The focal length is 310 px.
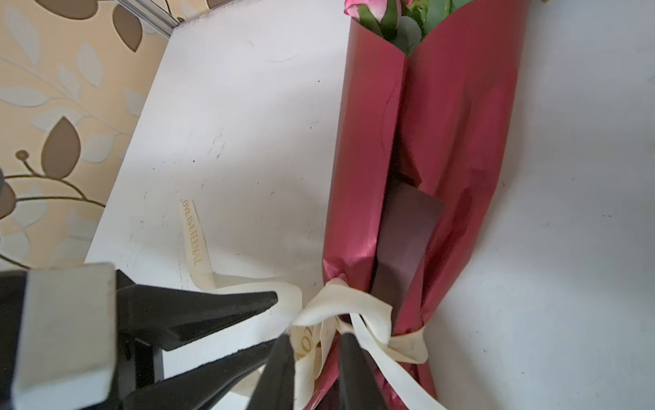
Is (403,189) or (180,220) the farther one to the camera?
(180,220)

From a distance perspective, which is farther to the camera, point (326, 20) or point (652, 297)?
point (326, 20)

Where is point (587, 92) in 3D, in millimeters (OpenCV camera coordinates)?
(164, -67, 195)

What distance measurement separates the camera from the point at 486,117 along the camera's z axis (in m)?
0.19

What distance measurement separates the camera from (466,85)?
0.18m

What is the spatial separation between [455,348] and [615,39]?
20.9 cm

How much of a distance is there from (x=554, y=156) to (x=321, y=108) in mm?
207

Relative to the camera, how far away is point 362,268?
193mm

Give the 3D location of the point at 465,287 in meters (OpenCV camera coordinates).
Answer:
(0.090, 0.049, 0.210)

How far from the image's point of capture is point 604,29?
197mm

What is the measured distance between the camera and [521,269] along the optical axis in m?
0.20

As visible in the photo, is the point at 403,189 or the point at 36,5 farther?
the point at 36,5

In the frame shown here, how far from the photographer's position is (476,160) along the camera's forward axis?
19.7 cm

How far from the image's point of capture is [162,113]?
54.7 centimetres

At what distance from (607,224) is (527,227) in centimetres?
3.7

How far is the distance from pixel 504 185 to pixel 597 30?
0.369 ft

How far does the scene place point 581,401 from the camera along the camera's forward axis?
17.0cm
